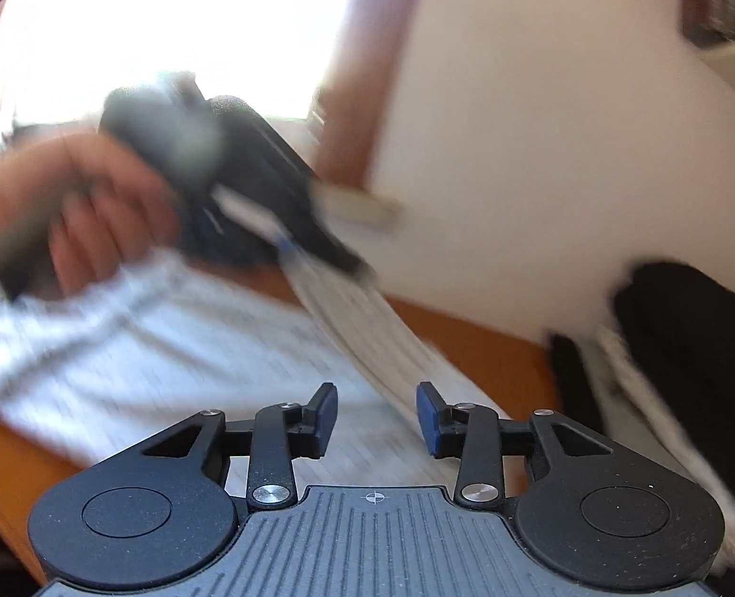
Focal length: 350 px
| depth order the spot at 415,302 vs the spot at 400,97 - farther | spot at 415,302 |
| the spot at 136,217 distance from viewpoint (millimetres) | 139 |
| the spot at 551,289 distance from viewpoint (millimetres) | 387 |
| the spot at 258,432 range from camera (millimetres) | 78 |
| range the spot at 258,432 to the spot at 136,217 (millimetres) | 125 |
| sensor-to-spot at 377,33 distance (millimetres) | 324 |
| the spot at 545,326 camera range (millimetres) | 404 |
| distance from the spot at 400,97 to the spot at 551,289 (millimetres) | 282 |
